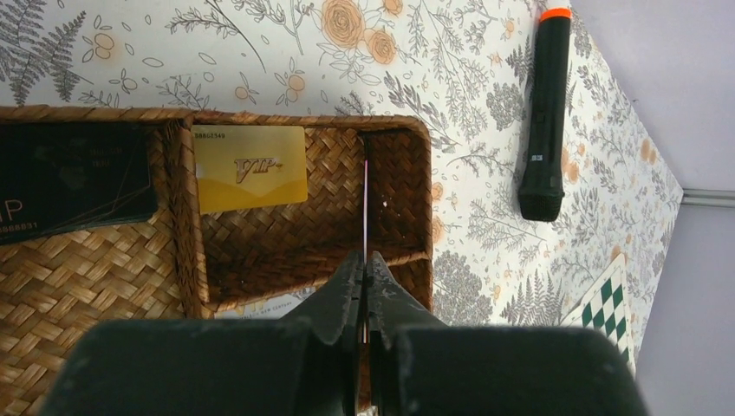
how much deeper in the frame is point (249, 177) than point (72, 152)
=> 2.1 inches
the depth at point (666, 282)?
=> 31.3 inches
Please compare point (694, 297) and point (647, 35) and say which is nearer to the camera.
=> point (647, 35)
